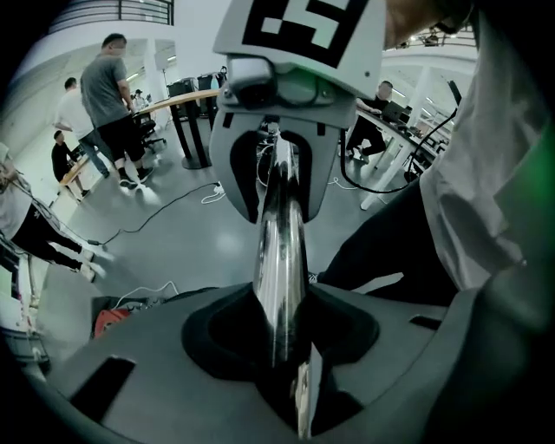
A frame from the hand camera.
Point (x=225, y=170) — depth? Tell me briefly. Roughly 12.0 centimeters.
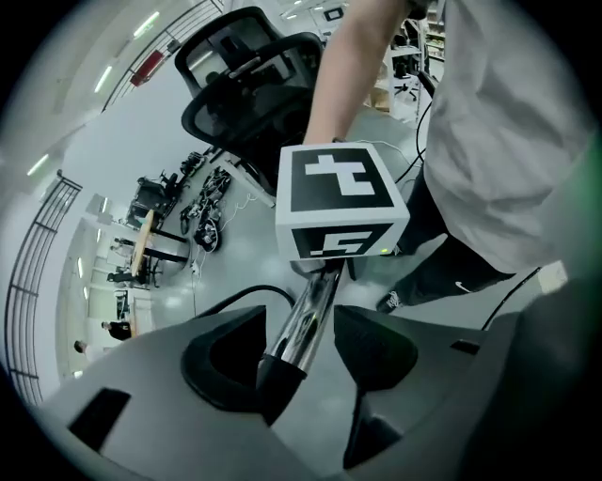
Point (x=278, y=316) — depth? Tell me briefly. Roughly 110.3 centimeters.
